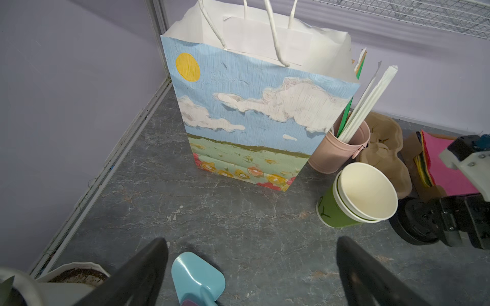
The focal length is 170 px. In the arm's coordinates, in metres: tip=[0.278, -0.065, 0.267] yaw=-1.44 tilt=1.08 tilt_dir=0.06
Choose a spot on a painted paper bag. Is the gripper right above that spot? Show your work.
Painted paper bag: at (252, 119)
Where the gripper would land: (228, 271)
Offset right in the picture: about 0.016 m
Offset up in the picture: about 0.154 m
Picture right, in the arm's axes = (cos(yaw), sin(yaw)) = (cos(-1.44), sin(-1.44)) = (0.130, -0.991)
Picture up, in the arm's axes = (-sin(yaw), cos(yaw)) = (0.991, 0.130)
Move = offset right * picture right + offset up * picture up = 0.016 * (0.130, -0.991) + 0.154 * (0.991, 0.130) = (0.155, 0.004) m
Goal = tip + move = (0.278, -0.065) + (0.155, 0.004) = (0.433, -0.061) m
Length of the move = sqrt(0.155^2 + 0.004^2) = 0.155 m
Lined up (within 0.02 m)? 0.155 >= 0.02, so no
